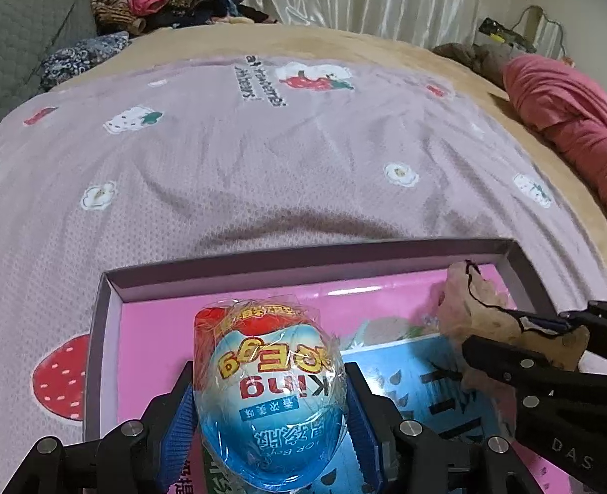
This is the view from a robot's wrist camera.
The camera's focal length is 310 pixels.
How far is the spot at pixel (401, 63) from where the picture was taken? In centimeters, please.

around 73.1cm

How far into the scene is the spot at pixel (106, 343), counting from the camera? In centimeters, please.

around 13.3cm

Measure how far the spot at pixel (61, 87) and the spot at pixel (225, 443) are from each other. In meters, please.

around 0.891m

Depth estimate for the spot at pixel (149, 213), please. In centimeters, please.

around 20.9cm

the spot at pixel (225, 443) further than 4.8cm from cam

yes

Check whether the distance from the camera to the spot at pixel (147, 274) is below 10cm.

no

